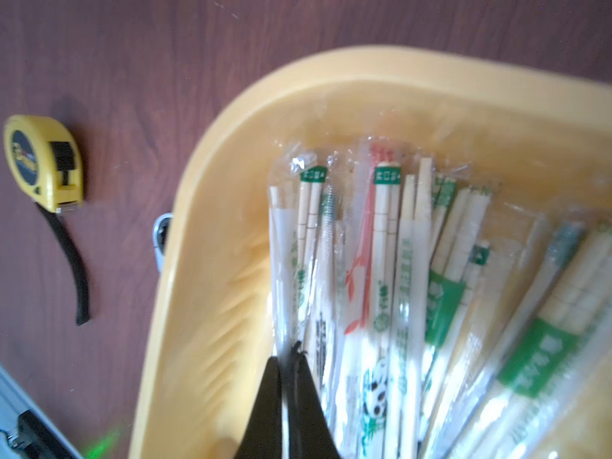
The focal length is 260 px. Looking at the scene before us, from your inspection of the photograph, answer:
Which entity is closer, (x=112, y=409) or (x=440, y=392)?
(x=440, y=392)

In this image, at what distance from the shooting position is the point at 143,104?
5.67 inches

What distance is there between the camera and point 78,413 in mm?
237

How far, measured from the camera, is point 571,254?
9.4cm

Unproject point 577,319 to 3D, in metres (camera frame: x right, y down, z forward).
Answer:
(0.090, 0.028, 0.091)

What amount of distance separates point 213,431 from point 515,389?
0.530ft

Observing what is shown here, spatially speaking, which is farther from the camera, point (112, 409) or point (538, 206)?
point (112, 409)

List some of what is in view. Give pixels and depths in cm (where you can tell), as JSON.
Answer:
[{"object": "chopsticks", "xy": [383, 254], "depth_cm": 10.8}, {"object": "yellow tray", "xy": [212, 223]}]

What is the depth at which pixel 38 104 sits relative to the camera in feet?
0.57

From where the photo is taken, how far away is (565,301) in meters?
0.09

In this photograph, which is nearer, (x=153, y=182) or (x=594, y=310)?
(x=594, y=310)

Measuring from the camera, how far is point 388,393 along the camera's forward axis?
0.11 metres

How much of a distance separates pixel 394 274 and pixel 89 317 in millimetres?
237

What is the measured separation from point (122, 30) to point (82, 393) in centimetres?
28.1

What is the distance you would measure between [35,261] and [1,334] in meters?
0.15

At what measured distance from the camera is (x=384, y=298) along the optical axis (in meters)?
0.11

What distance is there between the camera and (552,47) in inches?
3.38

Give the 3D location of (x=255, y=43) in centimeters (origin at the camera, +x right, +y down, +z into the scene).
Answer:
(-2.4, -8.0, 11.7)
